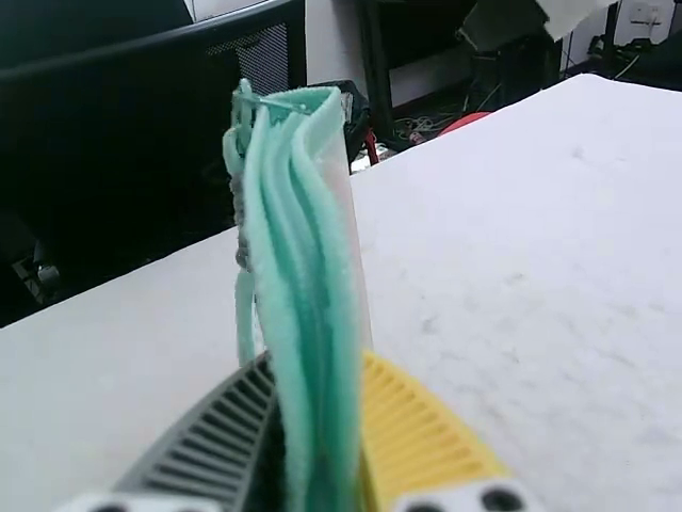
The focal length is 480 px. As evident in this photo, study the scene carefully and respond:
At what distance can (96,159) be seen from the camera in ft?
2.27

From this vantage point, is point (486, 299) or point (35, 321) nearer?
point (486, 299)

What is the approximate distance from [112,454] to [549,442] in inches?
10.72

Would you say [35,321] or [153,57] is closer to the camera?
[35,321]

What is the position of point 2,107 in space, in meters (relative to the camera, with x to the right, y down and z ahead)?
(-0.414, -0.183, 0.589)

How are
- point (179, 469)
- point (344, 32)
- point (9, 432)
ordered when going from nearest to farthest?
point (179, 469) < point (9, 432) < point (344, 32)

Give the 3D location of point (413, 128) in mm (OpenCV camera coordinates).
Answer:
(398, -691, 2595)

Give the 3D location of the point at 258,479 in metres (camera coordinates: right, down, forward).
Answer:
(-0.014, 0.039, 0.085)

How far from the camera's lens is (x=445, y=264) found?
403 millimetres

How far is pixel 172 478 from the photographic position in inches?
3.20

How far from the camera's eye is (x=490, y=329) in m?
0.34

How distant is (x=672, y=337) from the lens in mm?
307

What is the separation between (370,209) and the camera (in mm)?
490

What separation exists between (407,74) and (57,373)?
2.59 metres

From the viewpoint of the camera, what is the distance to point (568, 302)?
1.136 feet

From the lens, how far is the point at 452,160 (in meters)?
0.54

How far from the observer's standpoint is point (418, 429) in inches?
3.69

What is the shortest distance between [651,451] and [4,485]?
392 millimetres

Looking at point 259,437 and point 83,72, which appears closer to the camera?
point 259,437

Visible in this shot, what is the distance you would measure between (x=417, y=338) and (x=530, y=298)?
91 millimetres

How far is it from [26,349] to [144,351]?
4.69 inches

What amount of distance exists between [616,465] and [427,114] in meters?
2.63

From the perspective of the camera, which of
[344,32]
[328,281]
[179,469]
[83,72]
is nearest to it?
[179,469]
